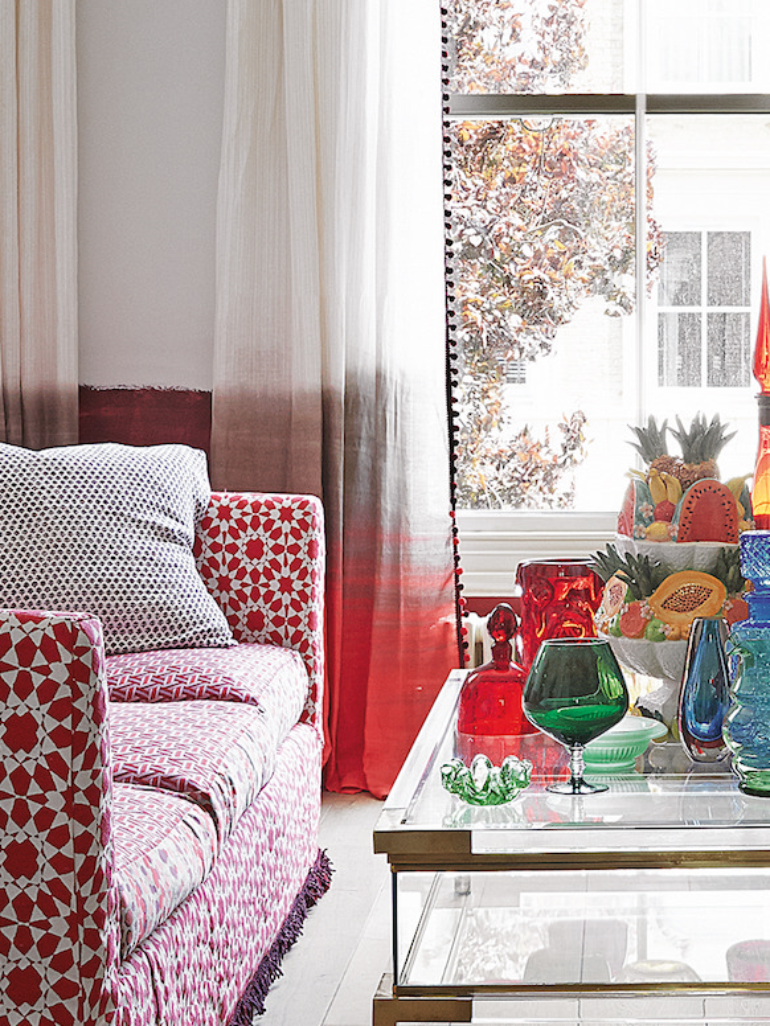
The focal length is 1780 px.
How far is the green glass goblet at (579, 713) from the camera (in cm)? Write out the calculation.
Edge pixels: (575, 639), (575, 794)
Real span ≈ 21.0 cm
Span in the image = 794 - 639 = 155 px
Distance = focal length * real span / span in the image = 1780 * 21.0 / 155 = 241.2 cm
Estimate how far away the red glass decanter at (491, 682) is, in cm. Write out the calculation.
Edge pixels: (499, 603), (503, 735)
Real span ≈ 19.8 cm
Span in the image = sqrt((503 - 499)^2 + (735 - 603)^2) = 132 px
Distance = focal length * real span / span in the image = 1780 * 19.8 / 132 = 267.0 cm
